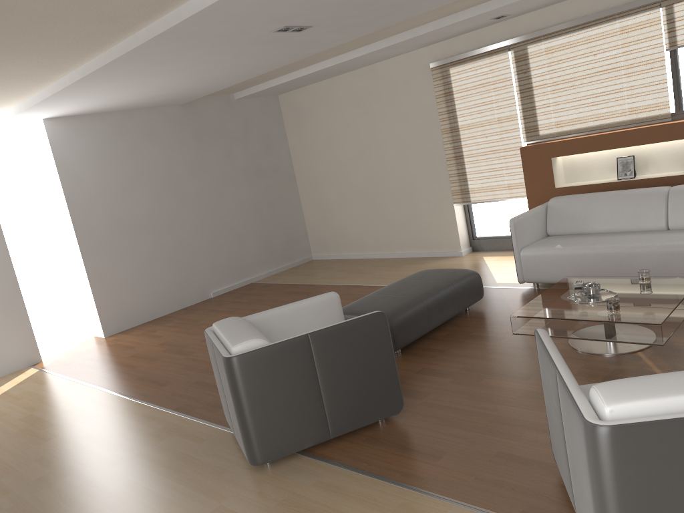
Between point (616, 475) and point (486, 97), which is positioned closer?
point (616, 475)

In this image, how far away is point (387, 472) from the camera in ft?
9.43

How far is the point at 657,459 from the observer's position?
5.43 ft

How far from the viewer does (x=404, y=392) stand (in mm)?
3735

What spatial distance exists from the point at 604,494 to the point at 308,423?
173 cm

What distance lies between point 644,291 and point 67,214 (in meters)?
5.77

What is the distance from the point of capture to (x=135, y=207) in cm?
712

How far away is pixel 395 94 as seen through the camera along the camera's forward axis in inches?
288

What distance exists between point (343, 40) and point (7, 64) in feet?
8.95

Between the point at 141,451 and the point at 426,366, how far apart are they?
1.92 meters

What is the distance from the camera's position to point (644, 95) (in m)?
5.44

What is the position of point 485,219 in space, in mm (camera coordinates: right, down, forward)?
(1745, -452, 7216)

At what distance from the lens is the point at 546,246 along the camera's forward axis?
5.18m

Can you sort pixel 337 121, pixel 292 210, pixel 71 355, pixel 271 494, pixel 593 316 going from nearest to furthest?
pixel 271 494 → pixel 593 316 → pixel 71 355 → pixel 337 121 → pixel 292 210

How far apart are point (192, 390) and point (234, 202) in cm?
403

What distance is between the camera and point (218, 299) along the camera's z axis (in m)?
7.65

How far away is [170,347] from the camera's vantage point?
5.85 m

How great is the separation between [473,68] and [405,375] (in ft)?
13.0

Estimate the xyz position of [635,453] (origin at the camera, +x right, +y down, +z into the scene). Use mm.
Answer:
(824, 554, 1663)

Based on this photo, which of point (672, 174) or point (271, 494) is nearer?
point (271, 494)

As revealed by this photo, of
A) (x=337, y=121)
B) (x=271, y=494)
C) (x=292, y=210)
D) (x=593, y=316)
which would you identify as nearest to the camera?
(x=271, y=494)

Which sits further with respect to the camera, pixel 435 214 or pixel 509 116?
pixel 435 214

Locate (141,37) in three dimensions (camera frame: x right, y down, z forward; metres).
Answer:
(-1.35, -1.47, 3.98)
